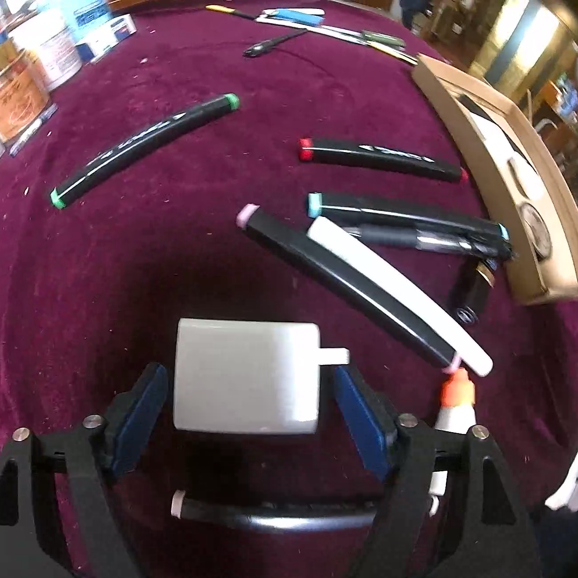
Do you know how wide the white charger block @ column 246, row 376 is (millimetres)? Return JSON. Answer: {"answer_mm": 58}
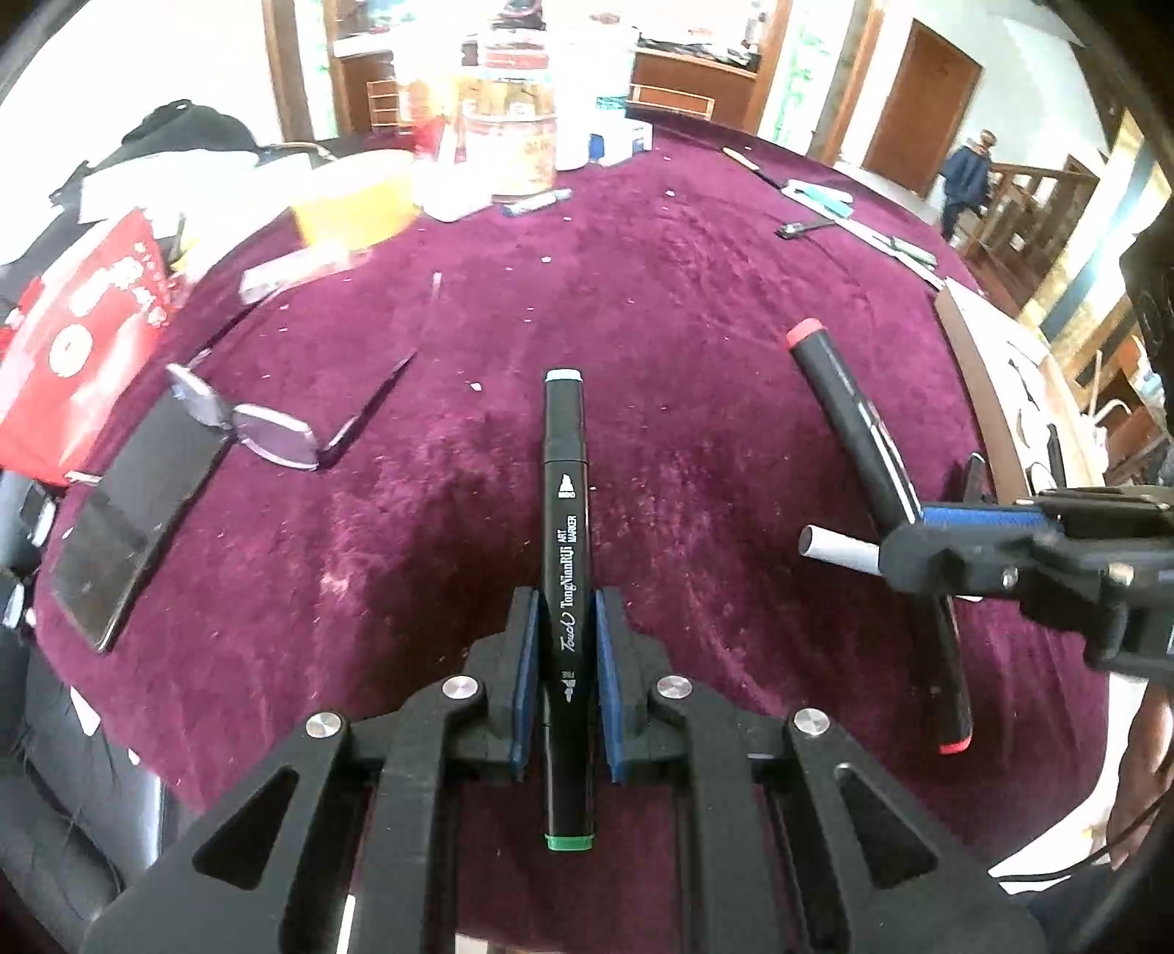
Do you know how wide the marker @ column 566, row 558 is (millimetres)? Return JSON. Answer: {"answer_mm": 13}
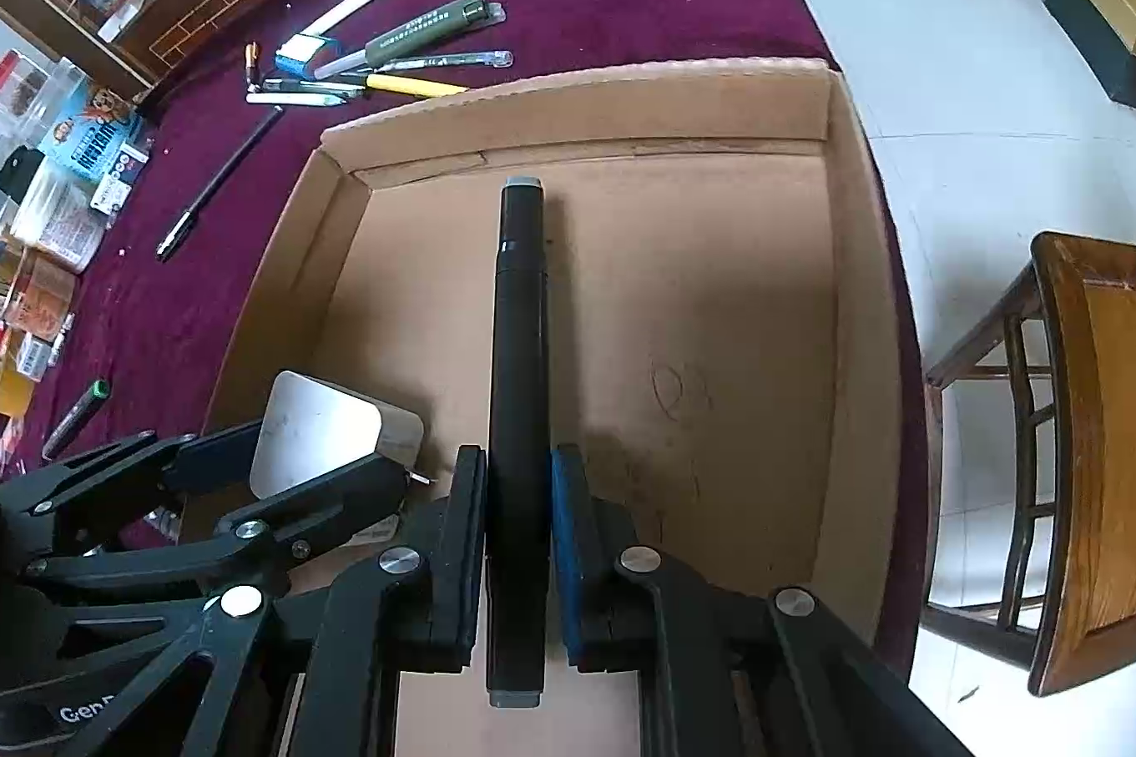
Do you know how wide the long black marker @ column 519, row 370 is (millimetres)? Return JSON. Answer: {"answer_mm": 15}
